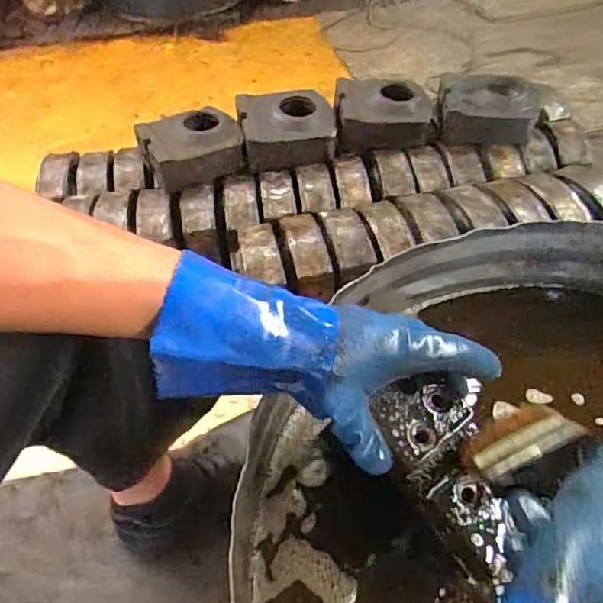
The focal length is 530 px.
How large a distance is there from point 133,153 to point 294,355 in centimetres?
93.9

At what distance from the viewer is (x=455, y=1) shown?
2.219 meters

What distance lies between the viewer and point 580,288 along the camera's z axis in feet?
2.006

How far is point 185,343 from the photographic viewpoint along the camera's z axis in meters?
0.341

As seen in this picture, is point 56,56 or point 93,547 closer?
point 93,547

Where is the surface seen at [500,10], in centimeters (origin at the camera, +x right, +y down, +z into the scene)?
(79.7, -116.7, 213.5)

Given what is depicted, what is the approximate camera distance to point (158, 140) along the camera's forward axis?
1047mm

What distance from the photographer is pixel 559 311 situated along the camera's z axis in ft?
2.092

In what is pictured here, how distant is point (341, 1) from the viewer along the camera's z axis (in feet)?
7.367

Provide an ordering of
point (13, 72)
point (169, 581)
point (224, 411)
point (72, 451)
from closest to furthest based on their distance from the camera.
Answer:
point (72, 451)
point (169, 581)
point (224, 411)
point (13, 72)

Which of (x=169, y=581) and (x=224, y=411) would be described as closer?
(x=169, y=581)

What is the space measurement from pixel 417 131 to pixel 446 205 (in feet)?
0.659

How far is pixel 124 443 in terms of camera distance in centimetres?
56.9

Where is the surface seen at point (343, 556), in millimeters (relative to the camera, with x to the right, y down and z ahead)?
(34, 211, 441)

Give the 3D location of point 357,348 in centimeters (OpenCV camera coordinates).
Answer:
(3.9, 3.2, 36.8)

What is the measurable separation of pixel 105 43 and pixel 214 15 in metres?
0.463

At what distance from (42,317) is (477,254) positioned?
1.426 ft

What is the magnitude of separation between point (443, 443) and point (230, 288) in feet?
0.652

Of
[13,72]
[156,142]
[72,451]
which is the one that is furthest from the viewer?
[13,72]

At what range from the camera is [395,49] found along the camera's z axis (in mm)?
1903

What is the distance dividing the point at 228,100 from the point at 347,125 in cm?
69.8

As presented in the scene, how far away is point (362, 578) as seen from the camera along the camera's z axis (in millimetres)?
427

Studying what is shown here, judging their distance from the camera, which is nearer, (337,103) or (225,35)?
(337,103)
